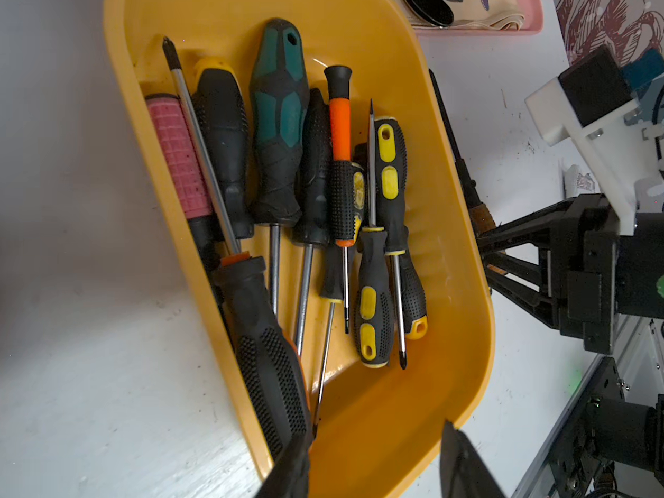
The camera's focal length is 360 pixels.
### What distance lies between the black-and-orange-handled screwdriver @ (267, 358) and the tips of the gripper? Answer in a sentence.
The straight-line distance between the gripper tips and the black-and-orange-handled screwdriver @ (267, 358) is 0.085 m.

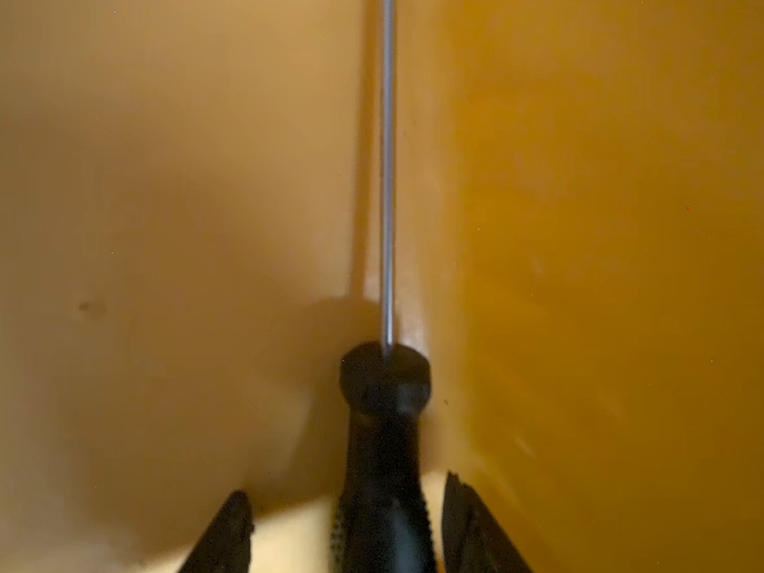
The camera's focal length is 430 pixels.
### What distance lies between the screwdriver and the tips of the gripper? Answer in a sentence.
The straight-line distance between the gripper tips and the screwdriver is 0.014 m.

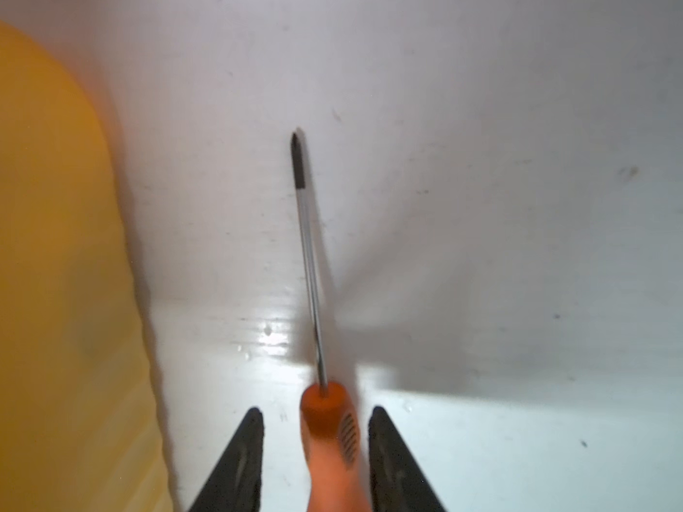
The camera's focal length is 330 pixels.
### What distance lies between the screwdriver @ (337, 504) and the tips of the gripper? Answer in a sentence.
The straight-line distance between the gripper tips and the screwdriver @ (337, 504) is 0.027 m.

